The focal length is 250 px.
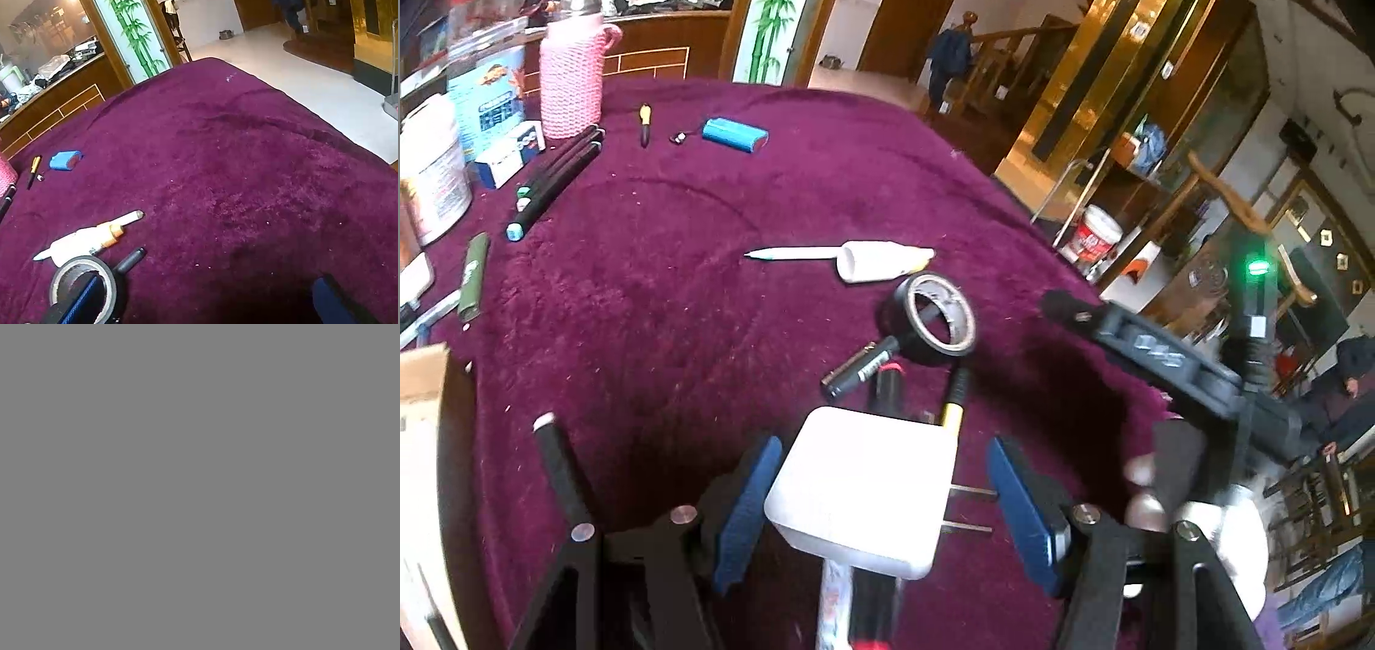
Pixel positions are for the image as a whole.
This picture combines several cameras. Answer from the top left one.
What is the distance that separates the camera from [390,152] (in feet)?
3.573

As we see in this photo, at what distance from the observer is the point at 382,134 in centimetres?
121.4

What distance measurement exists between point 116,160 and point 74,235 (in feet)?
0.477

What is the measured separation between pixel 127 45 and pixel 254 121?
1.089 m

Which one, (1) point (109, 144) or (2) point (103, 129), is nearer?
(1) point (109, 144)

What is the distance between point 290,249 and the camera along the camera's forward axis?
146mm

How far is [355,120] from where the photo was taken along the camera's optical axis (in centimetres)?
137.8

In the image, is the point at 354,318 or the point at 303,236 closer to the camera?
the point at 354,318

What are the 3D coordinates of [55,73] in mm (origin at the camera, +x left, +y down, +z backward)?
(653, -428, -976)

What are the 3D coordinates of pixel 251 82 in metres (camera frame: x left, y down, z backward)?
(-0.077, -0.120, -0.357)

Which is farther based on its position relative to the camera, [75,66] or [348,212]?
[75,66]

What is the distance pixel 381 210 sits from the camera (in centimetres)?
13.3

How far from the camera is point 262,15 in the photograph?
407.7 centimetres

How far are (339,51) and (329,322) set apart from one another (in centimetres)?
263.9

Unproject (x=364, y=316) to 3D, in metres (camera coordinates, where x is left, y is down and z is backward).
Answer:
(-0.057, 0.050, -0.060)

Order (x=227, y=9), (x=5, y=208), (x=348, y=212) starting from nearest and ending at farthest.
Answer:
(x=348, y=212)
(x=5, y=208)
(x=227, y=9)

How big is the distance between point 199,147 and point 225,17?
4.572m

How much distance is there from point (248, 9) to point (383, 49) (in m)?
3.380

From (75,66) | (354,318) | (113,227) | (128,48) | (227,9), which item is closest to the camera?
(354,318)

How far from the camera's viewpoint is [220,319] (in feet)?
0.414

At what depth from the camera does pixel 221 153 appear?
9.94 inches

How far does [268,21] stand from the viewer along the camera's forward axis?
4.155 meters

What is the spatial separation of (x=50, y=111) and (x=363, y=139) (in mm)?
1644
